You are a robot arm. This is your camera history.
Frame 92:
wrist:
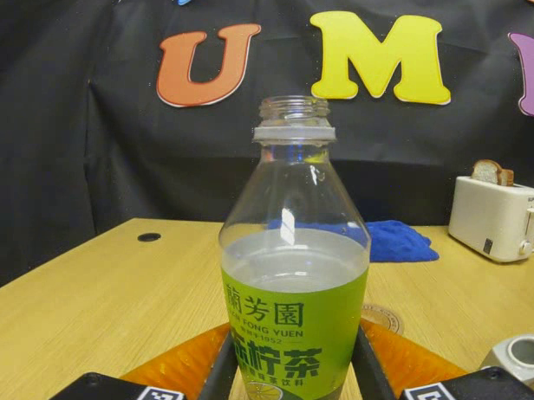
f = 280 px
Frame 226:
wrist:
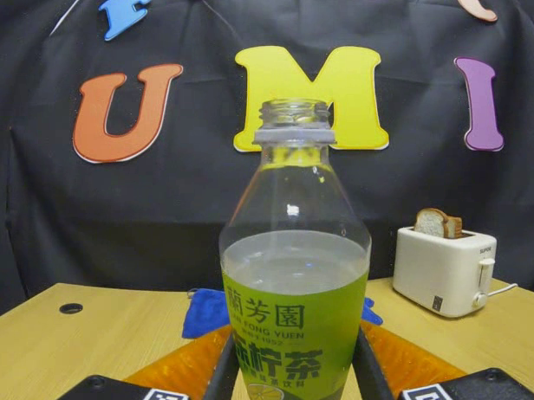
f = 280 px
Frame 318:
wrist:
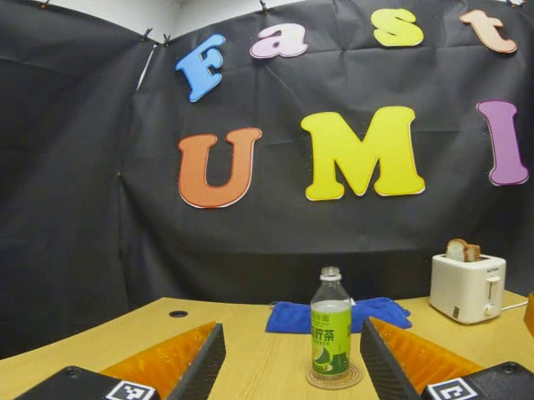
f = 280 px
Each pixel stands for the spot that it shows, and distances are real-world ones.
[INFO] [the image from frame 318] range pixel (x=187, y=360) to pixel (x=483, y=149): 86 cm
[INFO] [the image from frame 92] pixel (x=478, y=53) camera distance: 45 cm
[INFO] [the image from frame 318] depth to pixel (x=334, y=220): 71 cm
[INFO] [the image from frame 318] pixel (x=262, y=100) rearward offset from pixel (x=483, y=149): 27 cm
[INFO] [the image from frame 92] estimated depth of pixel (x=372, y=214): 61 cm
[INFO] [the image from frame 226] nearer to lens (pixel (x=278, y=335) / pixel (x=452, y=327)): pixel (x=278, y=335)
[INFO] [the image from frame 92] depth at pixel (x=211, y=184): 67 cm
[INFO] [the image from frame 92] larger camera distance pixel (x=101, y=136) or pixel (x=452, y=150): pixel (x=101, y=136)
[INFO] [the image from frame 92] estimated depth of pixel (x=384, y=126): 55 cm
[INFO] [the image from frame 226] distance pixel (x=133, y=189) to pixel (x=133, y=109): 22 cm
